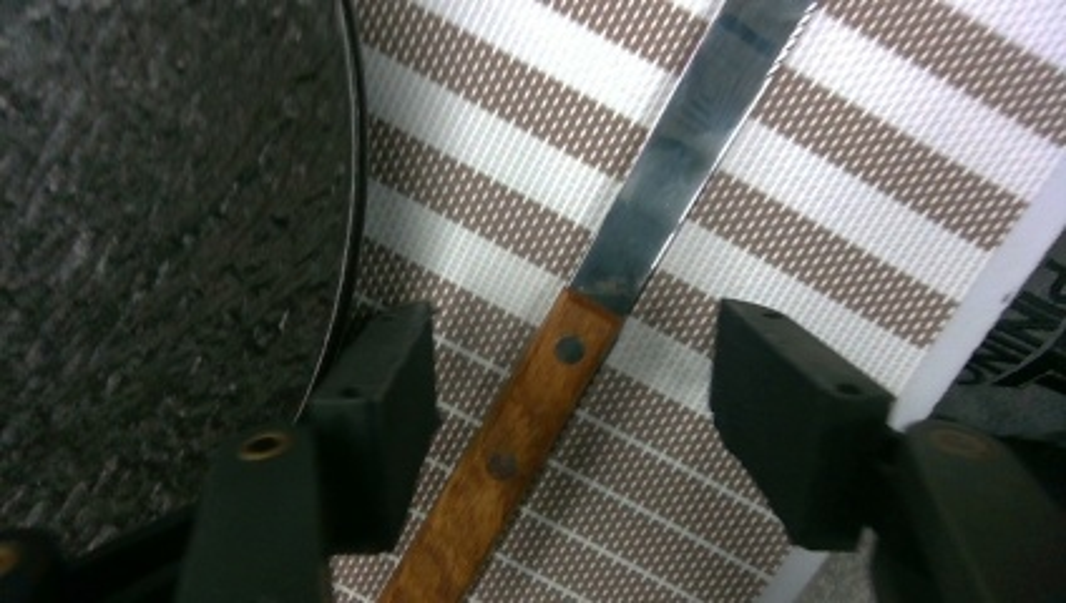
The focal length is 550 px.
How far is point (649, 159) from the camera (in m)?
0.11
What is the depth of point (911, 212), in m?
0.11
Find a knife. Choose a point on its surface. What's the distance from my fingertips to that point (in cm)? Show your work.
Where the fingertips would meet: pixel (579, 337), depth ~ 11.4 cm
Knife: pixel (752, 31), depth ~ 10.2 cm
Forward = object depth - fingertip depth = 10.2 - 11.4 = -1.2 cm
Right of the fingertips ~ 3.2 cm
Down from the fingertips ~ -5.8 cm
Total distance = sqrt(forward**2 + right**2 + down**2) = sqrt((-1.2)**2 + 3.2**2 + (-5.8)**2) = 6.7 cm
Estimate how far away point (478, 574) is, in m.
0.13
